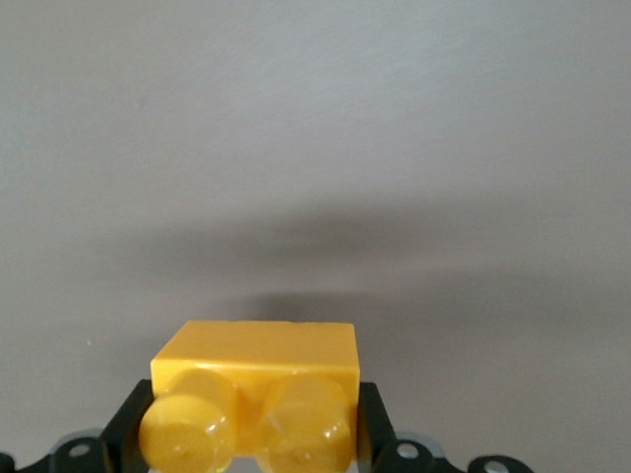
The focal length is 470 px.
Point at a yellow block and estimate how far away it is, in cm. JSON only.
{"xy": [265, 389], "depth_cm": 13.1}
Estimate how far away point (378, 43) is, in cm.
23.1
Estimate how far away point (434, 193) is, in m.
0.240
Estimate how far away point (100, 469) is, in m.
0.103
